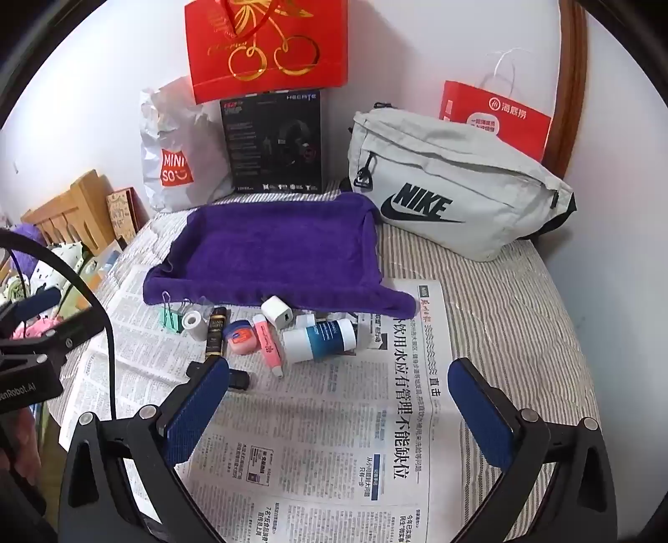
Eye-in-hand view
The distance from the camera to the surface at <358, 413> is two hundred thirty-four millimetres.
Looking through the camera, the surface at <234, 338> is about two hundred seventy-four millimetres away.
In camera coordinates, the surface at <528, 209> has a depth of three hundred seven millimetres.
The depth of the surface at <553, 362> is two hundred fifty-seven millimetres.
